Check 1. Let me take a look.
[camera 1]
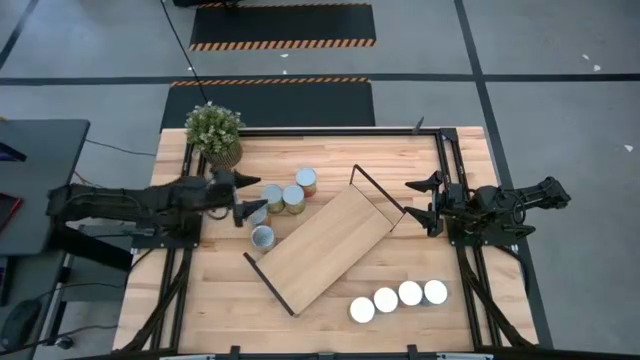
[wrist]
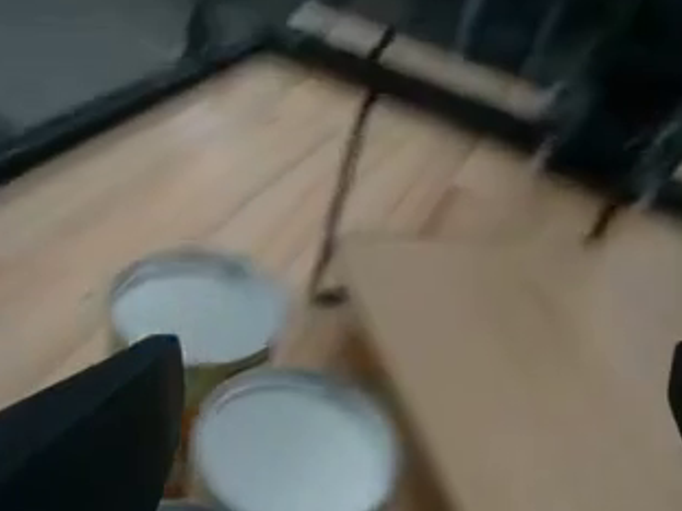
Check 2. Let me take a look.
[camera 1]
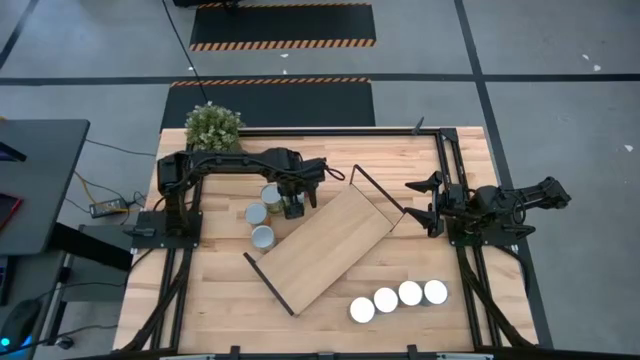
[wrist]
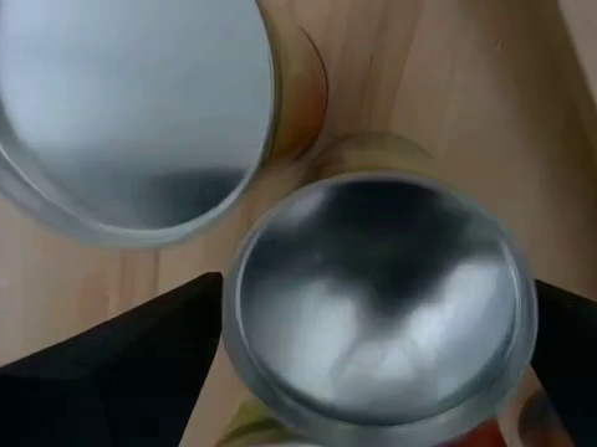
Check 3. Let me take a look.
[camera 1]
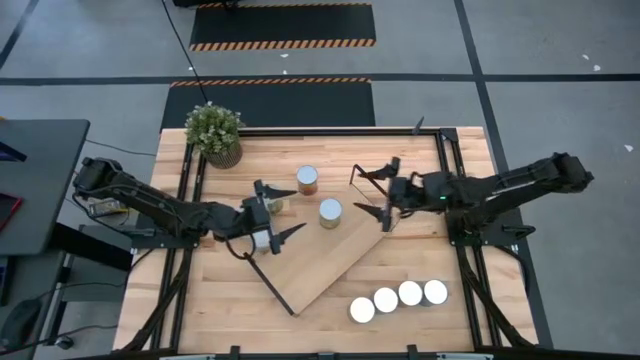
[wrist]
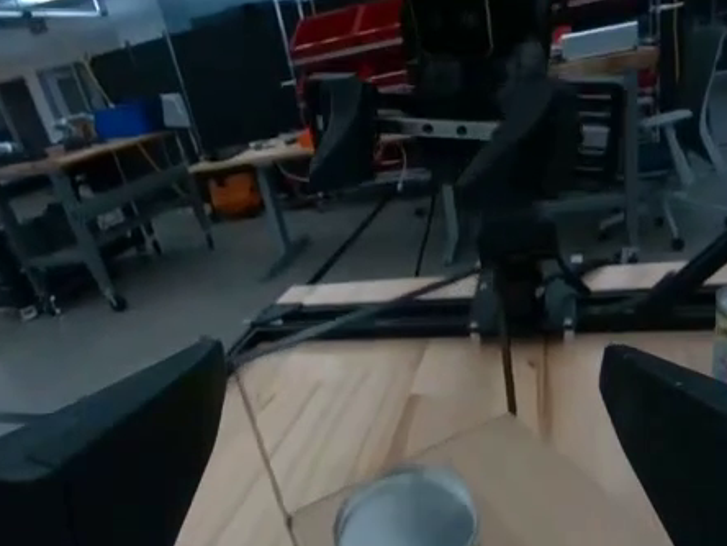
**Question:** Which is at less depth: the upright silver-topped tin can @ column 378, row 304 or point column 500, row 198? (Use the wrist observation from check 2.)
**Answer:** The upright silver-topped tin can @ column 378, row 304 is nearer the lens.

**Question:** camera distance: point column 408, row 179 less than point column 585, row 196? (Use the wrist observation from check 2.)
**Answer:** yes

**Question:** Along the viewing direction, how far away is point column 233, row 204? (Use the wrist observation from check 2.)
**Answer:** The camera is 0.079 m from point column 233, row 204.

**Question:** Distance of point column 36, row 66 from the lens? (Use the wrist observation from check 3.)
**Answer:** Its depth is about 5.208 m.

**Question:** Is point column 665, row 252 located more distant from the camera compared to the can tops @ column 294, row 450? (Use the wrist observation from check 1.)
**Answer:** yes

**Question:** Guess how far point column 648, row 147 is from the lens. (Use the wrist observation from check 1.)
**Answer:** 0.661 m or so.

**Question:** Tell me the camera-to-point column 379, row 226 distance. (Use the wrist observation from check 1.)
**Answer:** 0.540 m from the camera.

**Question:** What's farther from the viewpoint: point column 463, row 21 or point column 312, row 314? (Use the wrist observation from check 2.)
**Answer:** Probably point column 463, row 21.

